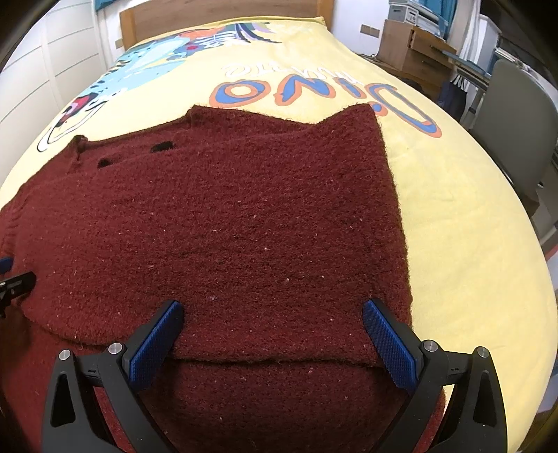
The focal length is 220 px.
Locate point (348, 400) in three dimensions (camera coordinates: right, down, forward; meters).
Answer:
(0.035, 0.079, 0.078)

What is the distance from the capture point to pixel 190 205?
12.0 centimetres

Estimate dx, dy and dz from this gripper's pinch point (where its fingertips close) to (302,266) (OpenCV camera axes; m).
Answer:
(0.012, -0.023, -0.025)

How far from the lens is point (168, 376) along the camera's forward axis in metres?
0.082

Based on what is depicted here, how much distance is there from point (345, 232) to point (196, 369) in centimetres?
10.2

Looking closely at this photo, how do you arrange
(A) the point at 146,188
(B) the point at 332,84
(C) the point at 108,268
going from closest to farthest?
(C) the point at 108,268, (A) the point at 146,188, (B) the point at 332,84

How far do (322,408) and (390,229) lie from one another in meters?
0.097

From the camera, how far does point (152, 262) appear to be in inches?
4.14

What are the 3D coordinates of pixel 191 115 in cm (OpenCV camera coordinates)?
(-8.2, -12.0, 17.5)

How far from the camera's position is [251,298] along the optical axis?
0.328 ft

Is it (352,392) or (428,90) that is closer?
(352,392)

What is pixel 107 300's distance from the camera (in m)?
0.095

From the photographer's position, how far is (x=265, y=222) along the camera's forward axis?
0.370 ft

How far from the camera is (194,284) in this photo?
0.335 feet

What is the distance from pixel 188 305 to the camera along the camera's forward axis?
99 millimetres

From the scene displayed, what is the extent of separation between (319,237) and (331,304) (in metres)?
0.034

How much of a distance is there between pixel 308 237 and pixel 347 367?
6.9cm

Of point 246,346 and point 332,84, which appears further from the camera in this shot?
point 332,84

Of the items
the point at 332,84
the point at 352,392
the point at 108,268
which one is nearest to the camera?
the point at 352,392

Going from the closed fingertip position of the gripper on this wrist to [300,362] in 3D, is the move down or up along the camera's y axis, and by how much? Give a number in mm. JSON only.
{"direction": "down", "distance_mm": 22}

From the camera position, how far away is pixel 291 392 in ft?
0.267

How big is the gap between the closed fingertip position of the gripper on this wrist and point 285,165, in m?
0.082

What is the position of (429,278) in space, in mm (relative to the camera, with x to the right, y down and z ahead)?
(103, 27, 116)

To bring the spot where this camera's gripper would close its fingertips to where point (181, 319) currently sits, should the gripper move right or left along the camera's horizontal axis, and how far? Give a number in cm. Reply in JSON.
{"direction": "left", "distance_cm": 4.8}

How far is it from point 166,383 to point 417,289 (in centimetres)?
15.4

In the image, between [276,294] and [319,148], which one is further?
[319,148]

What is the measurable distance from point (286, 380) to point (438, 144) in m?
0.307
